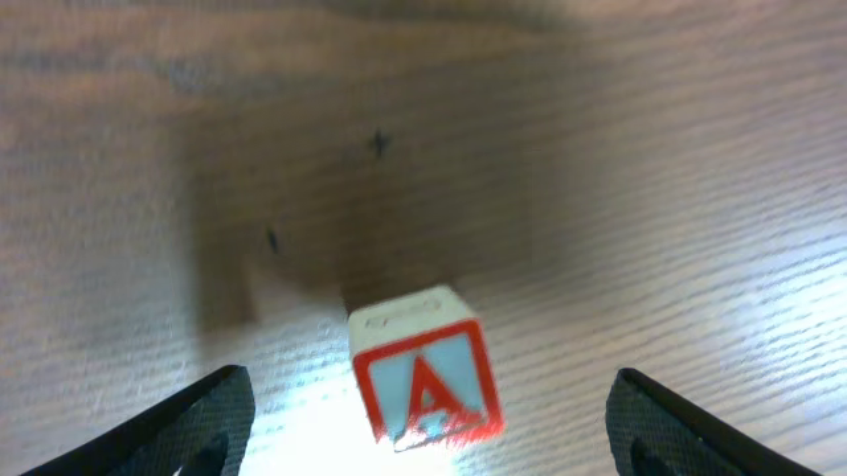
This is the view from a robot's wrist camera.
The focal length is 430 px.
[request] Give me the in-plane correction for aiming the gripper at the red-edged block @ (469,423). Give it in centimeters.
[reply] Right: 1.0 centimetres, then down: 0.5 centimetres
